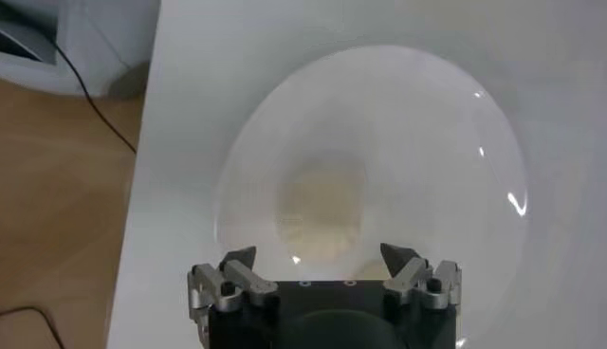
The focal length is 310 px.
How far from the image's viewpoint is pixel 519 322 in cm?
36.9

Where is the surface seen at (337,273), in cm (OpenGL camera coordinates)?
(3.1, -9.1, -30.6)

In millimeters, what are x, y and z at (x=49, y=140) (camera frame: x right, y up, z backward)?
(-726, 112, -876)

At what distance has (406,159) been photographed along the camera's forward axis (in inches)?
12.29

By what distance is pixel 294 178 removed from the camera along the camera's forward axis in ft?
0.94

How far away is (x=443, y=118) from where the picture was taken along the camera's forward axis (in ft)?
1.02

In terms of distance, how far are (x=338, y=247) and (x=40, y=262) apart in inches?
40.05

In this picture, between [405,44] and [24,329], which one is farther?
[24,329]

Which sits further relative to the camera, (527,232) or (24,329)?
(24,329)

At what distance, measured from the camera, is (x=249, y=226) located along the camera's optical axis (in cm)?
28.0

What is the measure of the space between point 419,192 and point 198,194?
21.5 centimetres

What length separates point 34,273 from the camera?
2.950 ft

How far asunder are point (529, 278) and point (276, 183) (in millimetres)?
324

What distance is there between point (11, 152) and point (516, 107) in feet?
3.85

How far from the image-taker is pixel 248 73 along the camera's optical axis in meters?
0.28

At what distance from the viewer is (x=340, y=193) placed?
30.0 cm

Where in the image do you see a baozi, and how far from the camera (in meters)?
(322,209), 0.297 meters

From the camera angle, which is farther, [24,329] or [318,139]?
[24,329]
